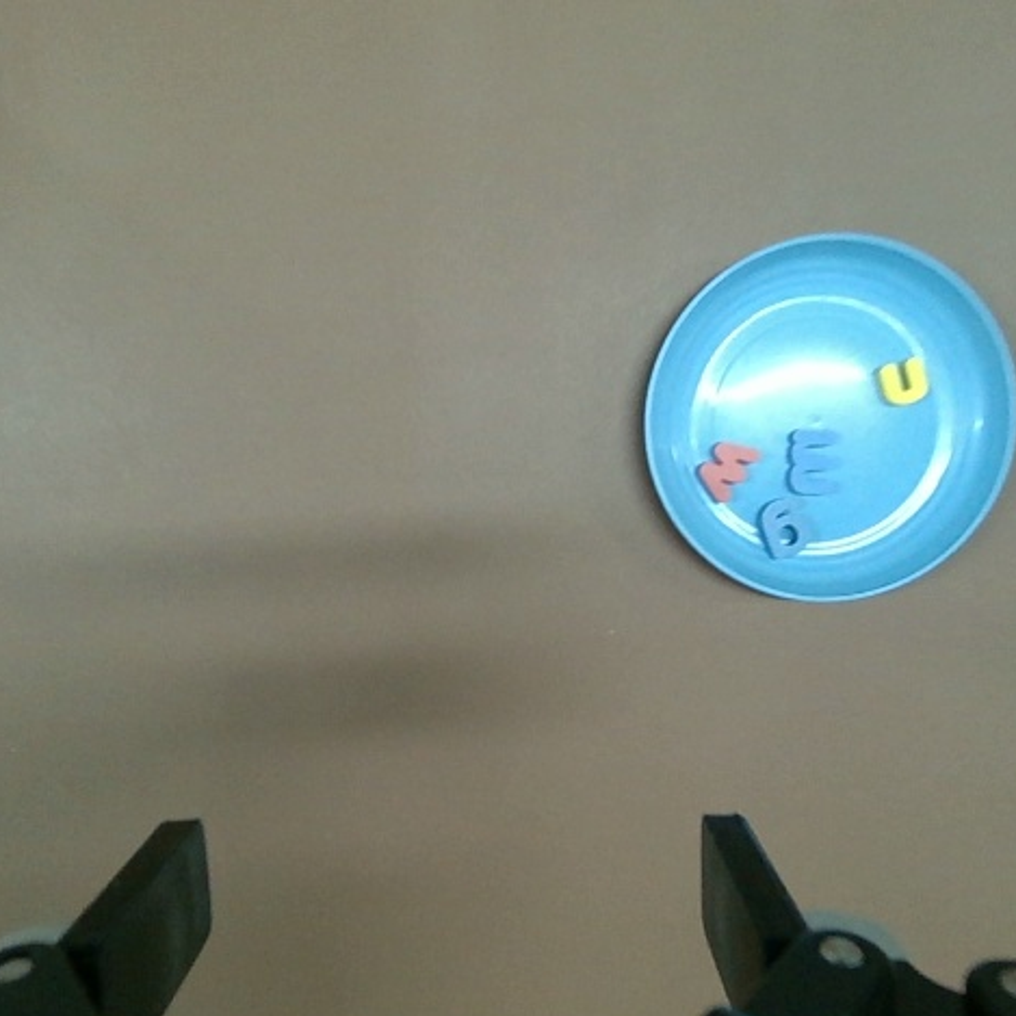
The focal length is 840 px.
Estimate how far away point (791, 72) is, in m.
0.457
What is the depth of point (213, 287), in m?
0.488
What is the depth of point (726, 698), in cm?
49.4
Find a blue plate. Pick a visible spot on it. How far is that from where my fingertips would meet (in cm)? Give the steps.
Where the fingertips would meet: pixel (456, 828), depth ≈ 16.4 cm
Blue plate: pixel (832, 395), depth ≈ 46.9 cm
Ahead = object depth - fingertip depth = 46.9 - 16.4 = 30.5 cm
Right of the fingertips ≈ 19.1 cm
Down from the fingertips ≈ -13.2 cm
Straight-line distance = sqrt(ahead^2 + right^2 + down^2) = sqrt(30.5^2 + 19.1^2 + (-13.2)^2) = 38.3 cm
